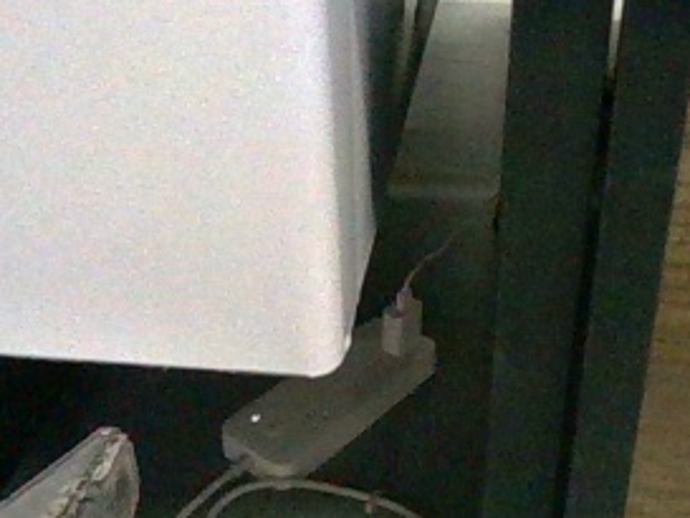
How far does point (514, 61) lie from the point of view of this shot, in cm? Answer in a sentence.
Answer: The camera sees point (514, 61) at a depth of 39cm.
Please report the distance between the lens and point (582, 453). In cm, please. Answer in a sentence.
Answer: The camera is separated from point (582, 453) by 49cm.
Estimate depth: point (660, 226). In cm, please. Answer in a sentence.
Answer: The camera is separated from point (660, 226) by 42cm.
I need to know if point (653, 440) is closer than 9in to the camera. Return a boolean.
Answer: False
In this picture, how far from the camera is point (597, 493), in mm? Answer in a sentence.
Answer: Along the camera's viewing axis, point (597, 493) is 508mm out.
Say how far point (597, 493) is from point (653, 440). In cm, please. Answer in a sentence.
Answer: In the real scene, point (597, 493) and point (653, 440) are separated by 5cm, point to point.
